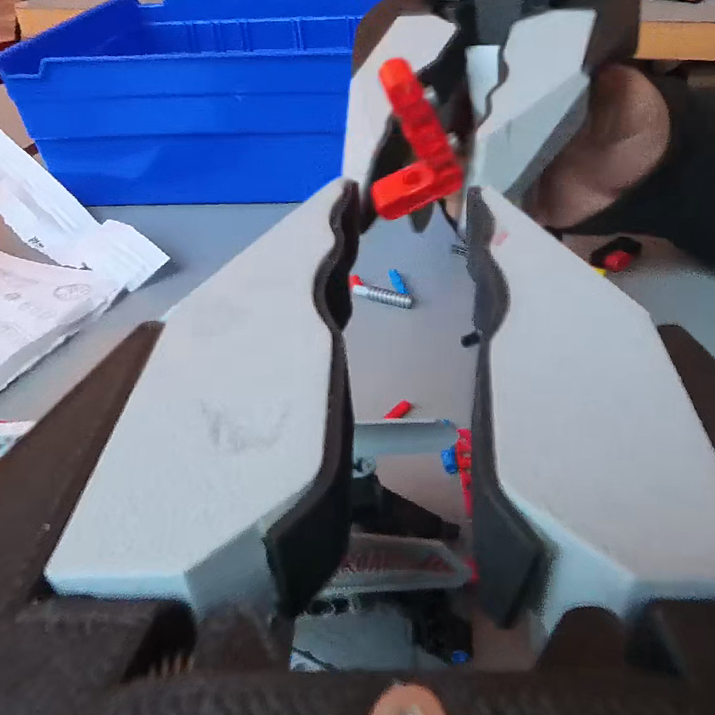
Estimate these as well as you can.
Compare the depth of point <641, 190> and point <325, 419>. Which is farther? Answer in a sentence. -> Of the pair point <641, 190> and point <325, 419>, the one farther out is point <641, 190>.
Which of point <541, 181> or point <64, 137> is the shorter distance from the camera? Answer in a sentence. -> Of point <541, 181> and point <64, 137>, the camera is closer to point <541, 181>.
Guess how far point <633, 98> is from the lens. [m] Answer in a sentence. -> Relative to the camera, point <633, 98> sits at a depth of 0.249 m.
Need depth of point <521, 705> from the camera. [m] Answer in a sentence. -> Relative to the camera, point <521, 705> sits at a depth of 0.055 m.
